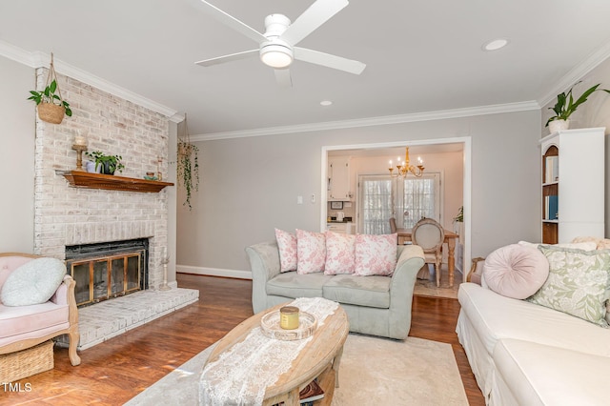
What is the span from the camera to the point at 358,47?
2508mm

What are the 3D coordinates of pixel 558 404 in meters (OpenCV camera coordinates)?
(0.88, 0.70, 1.06)

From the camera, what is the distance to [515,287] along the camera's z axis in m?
2.13

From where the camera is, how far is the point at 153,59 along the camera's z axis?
276 cm

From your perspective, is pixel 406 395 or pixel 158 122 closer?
pixel 406 395

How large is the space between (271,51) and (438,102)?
9.36 feet

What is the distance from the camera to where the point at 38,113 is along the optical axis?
8.89 feet

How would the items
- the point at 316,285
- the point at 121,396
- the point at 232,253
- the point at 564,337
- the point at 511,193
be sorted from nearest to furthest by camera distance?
the point at 564,337 < the point at 121,396 < the point at 316,285 < the point at 511,193 < the point at 232,253

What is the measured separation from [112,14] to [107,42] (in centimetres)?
46

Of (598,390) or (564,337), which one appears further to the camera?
(564,337)

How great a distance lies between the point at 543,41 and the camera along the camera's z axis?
2402mm

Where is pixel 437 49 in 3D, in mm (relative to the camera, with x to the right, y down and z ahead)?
(1091, -1272, 2518)

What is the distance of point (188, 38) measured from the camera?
7.87 ft

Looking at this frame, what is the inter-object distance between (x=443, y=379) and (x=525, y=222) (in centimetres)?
270

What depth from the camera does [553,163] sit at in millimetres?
3002

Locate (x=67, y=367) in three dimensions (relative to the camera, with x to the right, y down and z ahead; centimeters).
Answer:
(-175, 121, 224)

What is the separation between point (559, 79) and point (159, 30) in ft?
12.4

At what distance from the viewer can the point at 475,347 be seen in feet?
6.93

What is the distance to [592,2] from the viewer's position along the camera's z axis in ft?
6.37

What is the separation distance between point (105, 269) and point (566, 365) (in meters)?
3.95

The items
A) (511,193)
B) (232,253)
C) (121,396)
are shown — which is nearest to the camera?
(121,396)

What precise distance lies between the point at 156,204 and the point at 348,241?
2.59 metres

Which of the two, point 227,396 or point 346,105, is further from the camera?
point 346,105
